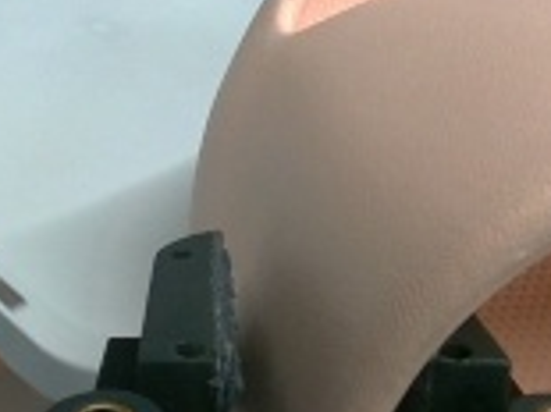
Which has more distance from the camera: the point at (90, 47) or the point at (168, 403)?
point at (90, 47)
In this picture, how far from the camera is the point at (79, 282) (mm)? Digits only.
171
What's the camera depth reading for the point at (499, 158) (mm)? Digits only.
76
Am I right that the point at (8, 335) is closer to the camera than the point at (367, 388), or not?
No
